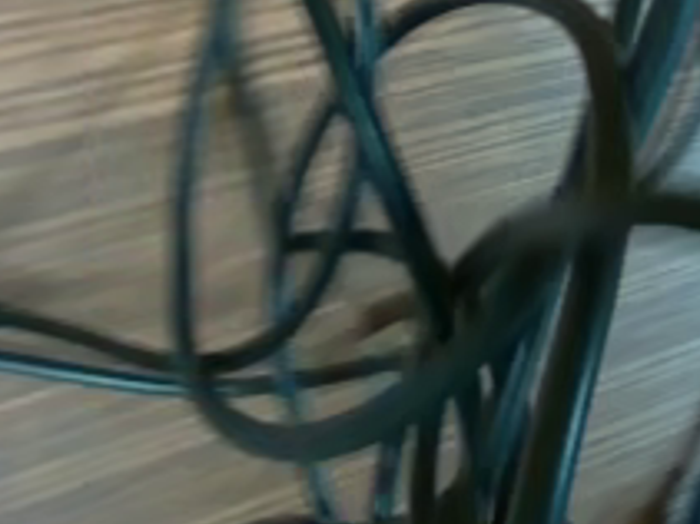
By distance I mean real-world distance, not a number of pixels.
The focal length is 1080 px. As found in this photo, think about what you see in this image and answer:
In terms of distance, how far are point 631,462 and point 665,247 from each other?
51 mm

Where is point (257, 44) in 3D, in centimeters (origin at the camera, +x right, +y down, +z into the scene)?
(-1.8, -4.3, 21.6)

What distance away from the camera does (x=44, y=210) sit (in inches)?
8.22

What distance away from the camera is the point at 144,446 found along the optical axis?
0.719ft

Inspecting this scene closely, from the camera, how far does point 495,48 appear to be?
9.09 inches

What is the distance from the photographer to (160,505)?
0.221 m

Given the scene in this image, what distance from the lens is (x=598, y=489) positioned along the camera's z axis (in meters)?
0.250

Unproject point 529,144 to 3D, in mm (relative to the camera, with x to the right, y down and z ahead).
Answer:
(40, -26, 235)

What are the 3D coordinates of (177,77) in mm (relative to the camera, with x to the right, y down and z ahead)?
(-32, -36, 213)

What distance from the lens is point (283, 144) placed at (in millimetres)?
220

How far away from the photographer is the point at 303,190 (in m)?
0.222

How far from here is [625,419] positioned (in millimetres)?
250

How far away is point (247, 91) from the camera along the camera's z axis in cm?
21.7
